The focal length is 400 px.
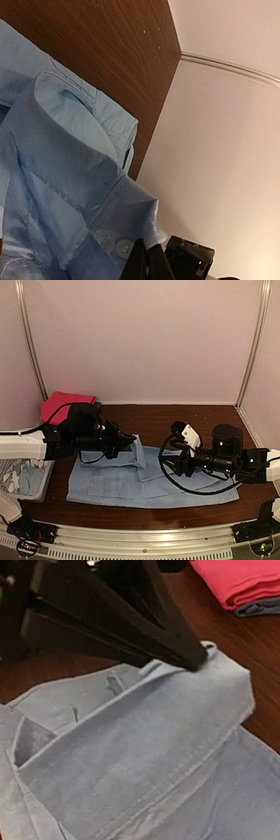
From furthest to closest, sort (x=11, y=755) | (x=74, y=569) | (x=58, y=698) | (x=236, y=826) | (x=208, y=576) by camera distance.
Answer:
(x=208, y=576) > (x=58, y=698) > (x=11, y=755) > (x=236, y=826) > (x=74, y=569)

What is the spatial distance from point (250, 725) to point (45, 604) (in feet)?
1.01

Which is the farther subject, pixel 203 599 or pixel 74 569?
pixel 203 599

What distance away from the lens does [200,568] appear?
637 mm

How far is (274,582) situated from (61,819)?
520 millimetres

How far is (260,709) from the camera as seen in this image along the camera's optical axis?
0.44m

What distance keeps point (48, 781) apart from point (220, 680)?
8.5 centimetres

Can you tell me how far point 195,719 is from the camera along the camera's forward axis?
0.559 feet

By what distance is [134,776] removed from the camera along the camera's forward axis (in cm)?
16.9

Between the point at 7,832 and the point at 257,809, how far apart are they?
22.5cm

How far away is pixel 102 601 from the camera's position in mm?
151

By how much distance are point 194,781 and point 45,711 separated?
285 millimetres

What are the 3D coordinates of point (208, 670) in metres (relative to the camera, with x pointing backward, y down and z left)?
(-0.170, -0.013, -0.030)

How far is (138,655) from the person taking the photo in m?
0.17

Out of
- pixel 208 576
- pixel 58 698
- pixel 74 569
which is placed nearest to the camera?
pixel 74 569

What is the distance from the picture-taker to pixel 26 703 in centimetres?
45.3

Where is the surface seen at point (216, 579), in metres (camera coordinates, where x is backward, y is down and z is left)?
(-0.594, -0.191, -0.118)

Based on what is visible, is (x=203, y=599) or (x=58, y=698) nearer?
(x=58, y=698)

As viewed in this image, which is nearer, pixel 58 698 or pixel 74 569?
pixel 74 569

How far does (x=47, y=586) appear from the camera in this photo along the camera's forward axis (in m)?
0.15

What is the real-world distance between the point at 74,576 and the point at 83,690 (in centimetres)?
32.6

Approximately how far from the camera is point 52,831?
328mm

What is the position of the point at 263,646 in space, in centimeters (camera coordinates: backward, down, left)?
(-52.2, -7.4, -16.9)
